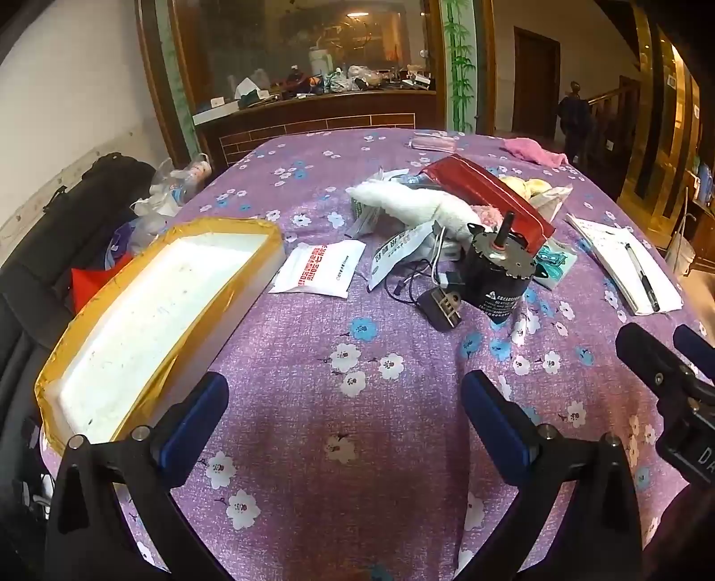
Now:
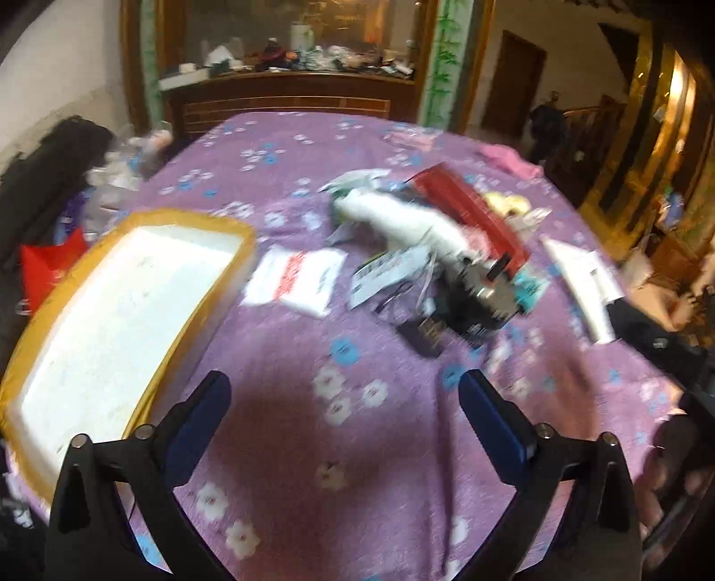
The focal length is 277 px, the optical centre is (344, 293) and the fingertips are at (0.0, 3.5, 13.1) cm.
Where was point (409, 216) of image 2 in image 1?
[418, 197]
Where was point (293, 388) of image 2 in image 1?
[309, 364]
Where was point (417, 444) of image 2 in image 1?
[433, 417]
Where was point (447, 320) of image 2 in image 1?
[462, 291]
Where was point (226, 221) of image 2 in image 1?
[254, 223]
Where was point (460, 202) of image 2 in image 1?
[474, 183]
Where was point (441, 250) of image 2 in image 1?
[453, 225]
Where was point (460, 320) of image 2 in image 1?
[477, 291]
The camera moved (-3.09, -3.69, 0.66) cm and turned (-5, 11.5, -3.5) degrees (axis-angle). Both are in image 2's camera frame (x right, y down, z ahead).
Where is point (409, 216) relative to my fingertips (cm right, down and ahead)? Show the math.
In image 1: (418, 197)
Lens distortion: too large to triangulate
Depth ≈ 23.4 cm
Right of the camera ≈ 5.8 cm
Down from the camera ≈ -6.8 cm
From the fingertips = (right, down, depth) - fingertips = (5.8, -6.8, 23.4) - (0.0, 3.5, 13.1) = (5.8, -10.3, 10.3) cm
Is that point where the fingertips would close? no
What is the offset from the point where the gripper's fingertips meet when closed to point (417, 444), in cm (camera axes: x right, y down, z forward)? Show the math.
In image 1: (433, 417)
Lens distortion: too large to triangulate
Depth ≈ 16.9 cm
Right of the camera ≈ 5.2 cm
Down from the camera ≈ 10.7 cm
From the fingertips = (right, down, depth) - fingertips = (5.2, 10.7, 16.9) - (0.0, 3.5, 13.1) = (5.2, 7.2, 3.8) cm
Is that point where the fingertips would close? no
